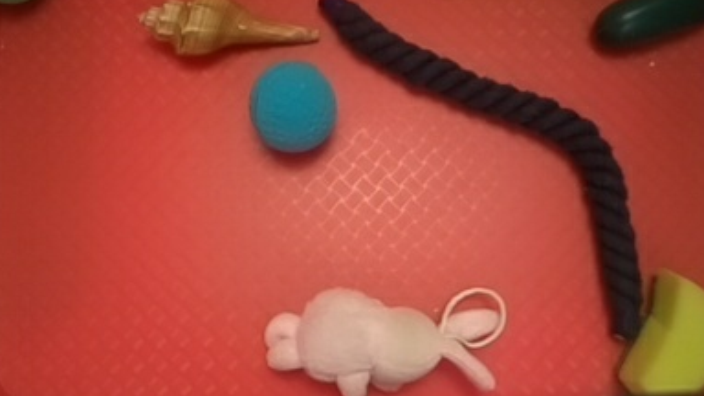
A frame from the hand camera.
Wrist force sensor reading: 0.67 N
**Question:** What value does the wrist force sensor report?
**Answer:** The wrist force sensor reports 0.67 N.

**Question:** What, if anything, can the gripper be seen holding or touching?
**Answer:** Nothing that can be seen

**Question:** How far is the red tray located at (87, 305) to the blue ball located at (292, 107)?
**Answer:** From the red tray located at (87, 305) to the blue ball located at (292, 107) it is 138 mm.

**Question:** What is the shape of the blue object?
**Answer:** The blue object is round, like a sphere.

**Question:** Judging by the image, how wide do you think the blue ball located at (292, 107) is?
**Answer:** For the blue ball located at (292, 107), the width is 40 mm.

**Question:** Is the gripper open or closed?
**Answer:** This cannot be determined, as the gripper's jaws are not clearly visible in the photo.

